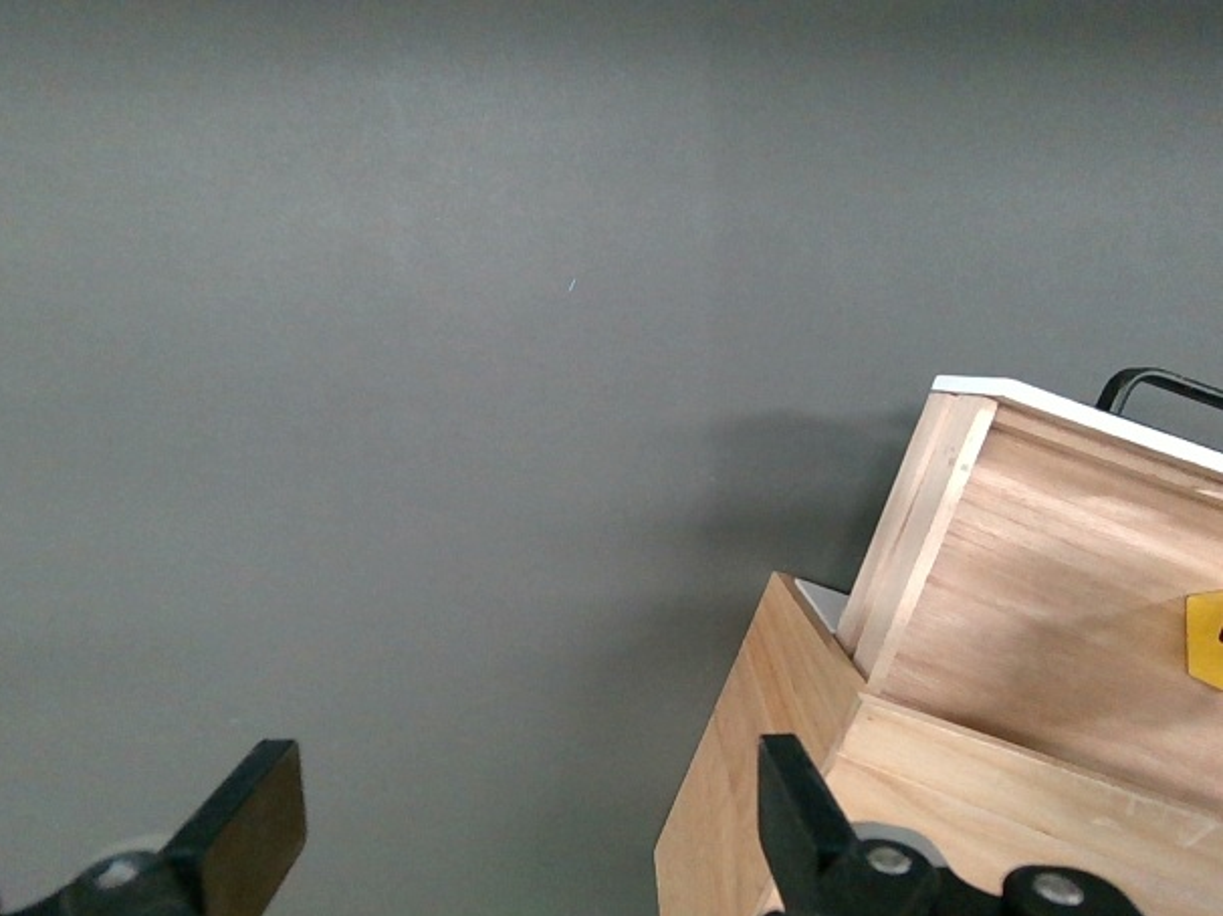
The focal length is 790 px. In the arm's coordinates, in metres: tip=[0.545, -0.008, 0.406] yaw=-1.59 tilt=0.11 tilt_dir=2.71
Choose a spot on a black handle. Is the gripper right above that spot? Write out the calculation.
Black handle: pixel (1123, 384)
Going straight down, the gripper lands at: (593, 472)
Error right in the picture: about 0.281 m
Error up in the picture: about 0.068 m
Picture right, in the arm's axes = (cos(yaw), sin(yaw)) = (cos(-1.59), sin(-1.59)) = (-0.019, -1.000)
Picture up, in the arm's axes = (-sin(yaw), cos(yaw)) = (1.000, -0.019)
Move = error right * picture right + error up * picture up = 0.281 * (-0.019, -1.000) + 0.068 * (1.000, -0.019) = (0.063, -0.282) m
Target = tip + move = (0.545, -0.008) + (0.063, -0.282) = (0.608, -0.290) m
Length of the move = sqrt(0.063^2 + (-0.282)^2) = 0.289 m
Lined up (within 0.02 m)? 0.289 >= 0.02, so no
